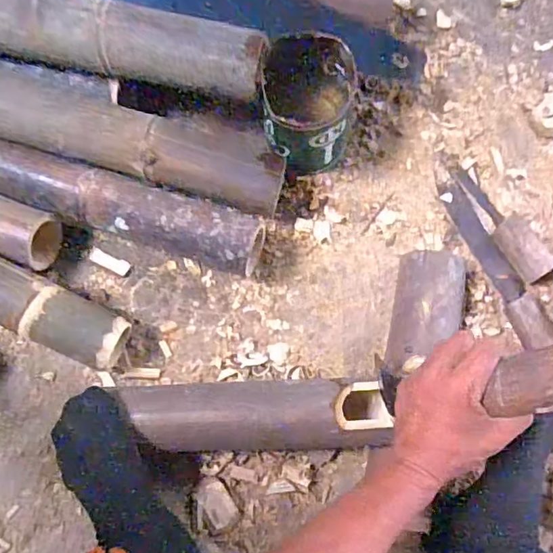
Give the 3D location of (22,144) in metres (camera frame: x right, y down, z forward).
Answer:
(-0.267, -0.132, 0.624)

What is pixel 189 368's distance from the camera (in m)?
0.607

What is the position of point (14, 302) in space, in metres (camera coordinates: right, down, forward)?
(-0.262, 0.033, 0.562)

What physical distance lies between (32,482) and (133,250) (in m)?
0.287

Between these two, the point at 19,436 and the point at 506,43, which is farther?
the point at 506,43

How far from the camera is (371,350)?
60.7cm

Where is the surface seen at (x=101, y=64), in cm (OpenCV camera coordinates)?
(-17.0, -20.4, 59.1)

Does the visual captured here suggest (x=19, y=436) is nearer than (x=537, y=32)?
Yes

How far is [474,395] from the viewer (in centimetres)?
38.7

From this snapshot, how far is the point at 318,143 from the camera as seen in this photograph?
1.934 ft

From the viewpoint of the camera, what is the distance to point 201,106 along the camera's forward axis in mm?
589

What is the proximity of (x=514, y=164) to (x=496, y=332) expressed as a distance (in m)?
0.211

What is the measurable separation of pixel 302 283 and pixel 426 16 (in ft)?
1.229

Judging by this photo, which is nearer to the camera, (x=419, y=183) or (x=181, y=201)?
(x=181, y=201)

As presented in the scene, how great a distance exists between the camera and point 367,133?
0.663 metres

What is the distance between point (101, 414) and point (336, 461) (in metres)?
0.261

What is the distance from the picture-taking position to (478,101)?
0.672m

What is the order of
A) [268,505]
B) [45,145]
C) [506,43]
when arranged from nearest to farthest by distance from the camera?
[268,505], [45,145], [506,43]

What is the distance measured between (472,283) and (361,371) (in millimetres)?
171

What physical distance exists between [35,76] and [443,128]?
45.4 centimetres

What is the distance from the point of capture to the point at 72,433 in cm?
52.3

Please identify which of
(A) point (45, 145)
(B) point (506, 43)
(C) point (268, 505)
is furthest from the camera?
(B) point (506, 43)

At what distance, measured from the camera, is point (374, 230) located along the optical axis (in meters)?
0.640
